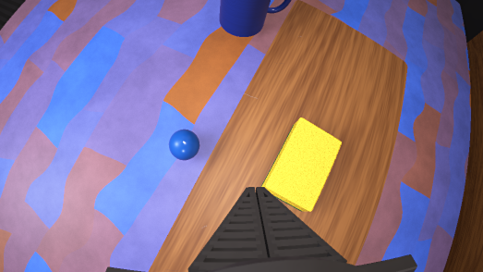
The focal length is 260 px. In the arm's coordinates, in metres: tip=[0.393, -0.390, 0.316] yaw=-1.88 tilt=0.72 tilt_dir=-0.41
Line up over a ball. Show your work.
Ball: pixel (184, 144)
Spot straight below the gripper: (225, 202)
Offset right in the image: about -0.052 m
Offset up in the image: about 0.067 m
Image right, in the arm's axes = (cos(yaw), sin(yaw)) = (cos(-1.88), sin(-1.88)) = (-0.304, -0.953)
Image up, in the arm's axes = (-sin(yaw), cos(yaw)) = (0.953, -0.304)
Move = offset right * image right + offset up * image up = -0.052 * (-0.304, -0.953) + 0.067 * (0.953, -0.304) = (0.080, 0.029) m
Target = tip + move = (0.393, -0.390) + (0.080, 0.029) = (0.473, -0.361) m
Length of the move = sqrt(0.080^2 + 0.029^2) = 0.085 m
Lined up already (within 0.02 m)? 0.085 >= 0.02, so no
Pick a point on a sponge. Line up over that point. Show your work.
Sponge: pixel (302, 166)
Spot straight below the gripper: (225, 202)
Offset right in the image: about 0.094 m
Offset up in the image: about 0.043 m
Image right, in the arm's axes = (cos(yaw), sin(yaw)) = (cos(-1.88), sin(-1.88)) = (-0.304, -0.953)
Image up, in the arm's axes = (-sin(yaw), cos(yaw)) = (0.953, -0.304)
Move = offset right * image right + offset up * image up = 0.094 * (-0.304, -0.953) + 0.043 * (0.953, -0.304) = (0.012, -0.103) m
Target = tip + move = (0.393, -0.390) + (0.012, -0.103) = (0.405, -0.493) m
Length of the move = sqrt(0.012^2 + (-0.103)^2) = 0.104 m
Lined up already (within 0.02 m)? 0.104 >= 0.02, so no
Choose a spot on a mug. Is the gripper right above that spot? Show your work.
Mug: pixel (248, 0)
Spot straight below the gripper: (225, 202)
Offset right in the image: about 0.026 m
Offset up in the image: about 0.259 m
Image right, in the arm's axes = (cos(yaw), sin(yaw)) = (cos(-1.88), sin(-1.88)) = (-0.304, -0.953)
Image up, in the arm's axes = (-sin(yaw), cos(yaw)) = (0.953, -0.304)
Move = offset right * image right + offset up * image up = 0.026 * (-0.304, -0.953) + 0.259 * (0.953, -0.304) = (0.239, -0.104) m
Target = tip + move = (0.393, -0.390) + (0.239, -0.104) = (0.632, -0.494) m
Length of the move = sqrt(0.239^2 + (-0.104)^2) = 0.261 m
Lined up (within 0.02 m)? 0.261 >= 0.02, so no
